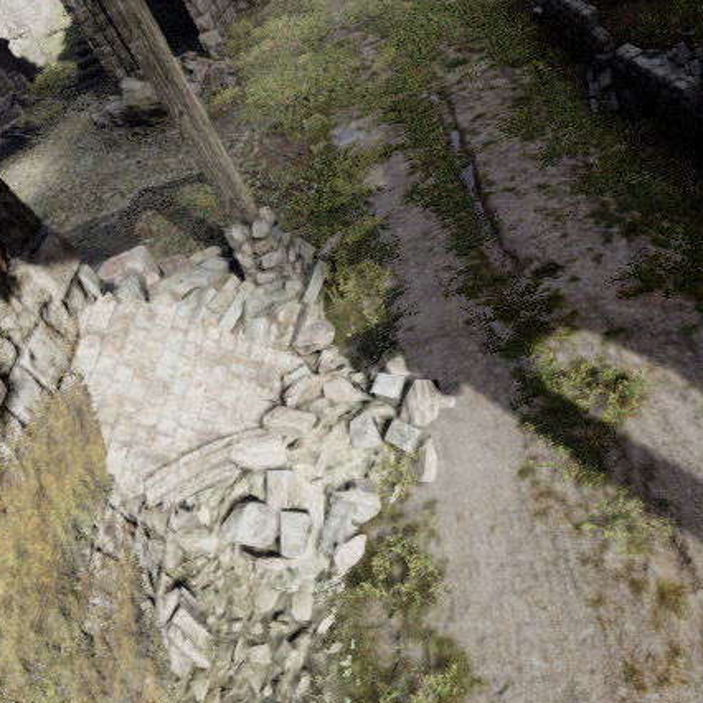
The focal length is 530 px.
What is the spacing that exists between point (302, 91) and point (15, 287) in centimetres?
947

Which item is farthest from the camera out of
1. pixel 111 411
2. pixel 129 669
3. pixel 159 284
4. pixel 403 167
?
pixel 403 167

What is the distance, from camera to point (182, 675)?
475cm

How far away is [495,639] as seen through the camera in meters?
3.79

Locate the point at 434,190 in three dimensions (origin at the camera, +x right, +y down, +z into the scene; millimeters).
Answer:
(1288, -2450, 7753)

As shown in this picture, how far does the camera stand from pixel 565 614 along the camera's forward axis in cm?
372

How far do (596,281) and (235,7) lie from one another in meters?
19.0

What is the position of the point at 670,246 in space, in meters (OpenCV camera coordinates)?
(3.53, -1.16, 5.42)

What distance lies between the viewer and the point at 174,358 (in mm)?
5510

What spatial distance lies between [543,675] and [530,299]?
3.58m

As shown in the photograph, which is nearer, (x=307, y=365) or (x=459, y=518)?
(x=459, y=518)

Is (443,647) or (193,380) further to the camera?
(193,380)

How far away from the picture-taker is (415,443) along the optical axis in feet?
16.4

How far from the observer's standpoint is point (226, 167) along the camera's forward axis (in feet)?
20.6

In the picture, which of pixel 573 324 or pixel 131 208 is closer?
pixel 573 324

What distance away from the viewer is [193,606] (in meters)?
5.05

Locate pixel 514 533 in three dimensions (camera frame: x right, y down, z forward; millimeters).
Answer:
(1312, 1437, 4194)

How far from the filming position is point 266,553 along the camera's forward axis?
500 centimetres

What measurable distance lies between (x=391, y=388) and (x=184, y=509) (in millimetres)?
2417

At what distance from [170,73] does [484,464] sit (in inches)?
198

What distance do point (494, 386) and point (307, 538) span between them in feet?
7.35

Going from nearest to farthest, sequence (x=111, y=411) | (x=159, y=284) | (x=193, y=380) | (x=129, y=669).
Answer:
(x=129, y=669), (x=111, y=411), (x=193, y=380), (x=159, y=284)

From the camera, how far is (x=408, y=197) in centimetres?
772
